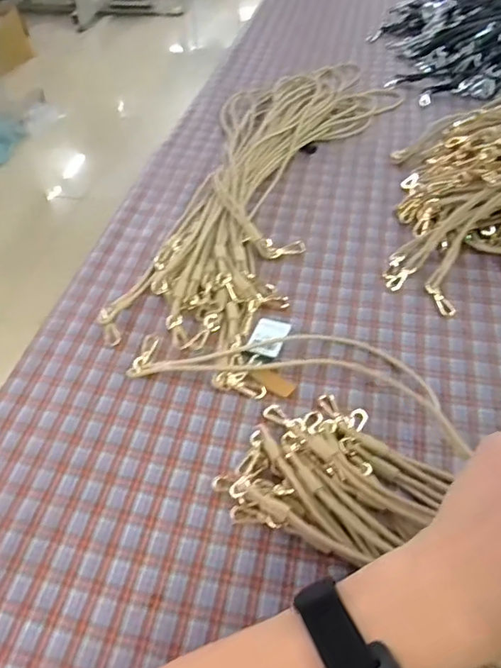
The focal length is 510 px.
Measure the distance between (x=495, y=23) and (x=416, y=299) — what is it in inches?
21.40

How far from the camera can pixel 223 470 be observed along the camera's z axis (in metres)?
0.38

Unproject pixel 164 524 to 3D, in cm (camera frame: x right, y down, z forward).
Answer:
(-6.1, 13.5, 36.0)

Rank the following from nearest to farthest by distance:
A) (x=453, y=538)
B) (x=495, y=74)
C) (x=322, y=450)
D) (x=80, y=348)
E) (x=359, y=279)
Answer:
1. (x=453, y=538)
2. (x=322, y=450)
3. (x=80, y=348)
4. (x=359, y=279)
5. (x=495, y=74)

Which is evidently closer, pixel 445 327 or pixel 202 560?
pixel 202 560

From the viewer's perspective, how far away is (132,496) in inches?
14.75

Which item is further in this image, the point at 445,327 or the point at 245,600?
the point at 445,327

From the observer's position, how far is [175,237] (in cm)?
53.5

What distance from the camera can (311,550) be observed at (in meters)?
0.34

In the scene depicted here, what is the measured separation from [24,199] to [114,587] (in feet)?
7.81

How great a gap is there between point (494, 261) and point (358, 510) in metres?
0.32

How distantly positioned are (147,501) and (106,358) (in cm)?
14.1

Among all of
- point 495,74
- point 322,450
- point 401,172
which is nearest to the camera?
point 322,450

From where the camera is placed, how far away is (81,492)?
14.83 inches

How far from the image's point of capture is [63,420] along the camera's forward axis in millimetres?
416

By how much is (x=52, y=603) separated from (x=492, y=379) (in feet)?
1.22

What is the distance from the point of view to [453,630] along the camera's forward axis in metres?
0.24

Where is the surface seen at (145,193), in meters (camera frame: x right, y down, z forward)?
(-0.125, -0.167, 0.605)

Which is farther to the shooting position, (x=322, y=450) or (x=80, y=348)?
(x=80, y=348)

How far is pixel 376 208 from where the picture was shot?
1.902 feet

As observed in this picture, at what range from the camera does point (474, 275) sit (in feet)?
1.66

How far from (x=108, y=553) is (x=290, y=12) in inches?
39.11

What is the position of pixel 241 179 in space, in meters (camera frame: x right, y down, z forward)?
(-0.010, -0.177, 0.580)
